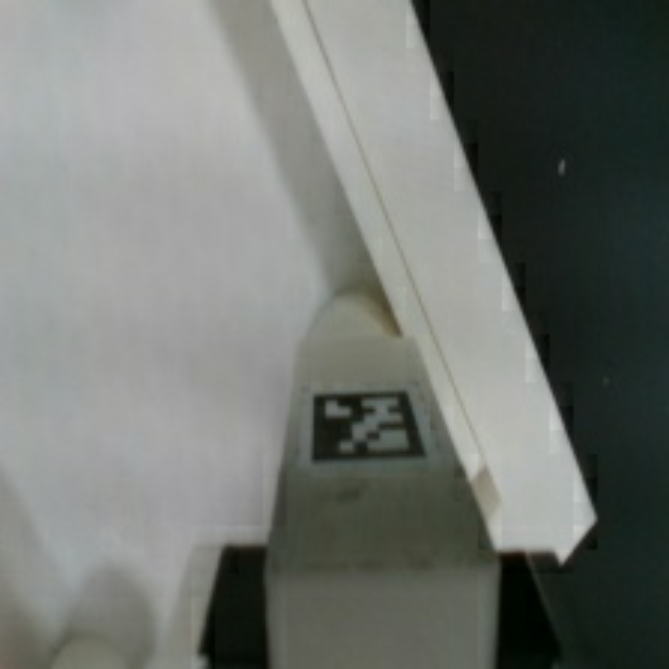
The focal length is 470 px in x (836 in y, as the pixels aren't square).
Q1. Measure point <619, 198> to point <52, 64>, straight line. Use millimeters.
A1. approx. 171mm

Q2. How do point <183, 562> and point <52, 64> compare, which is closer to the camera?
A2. point <52, 64>

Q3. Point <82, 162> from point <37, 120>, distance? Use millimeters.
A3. approx. 14mm

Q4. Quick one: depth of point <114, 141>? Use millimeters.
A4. approx. 138mm

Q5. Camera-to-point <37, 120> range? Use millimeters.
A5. approx. 137mm

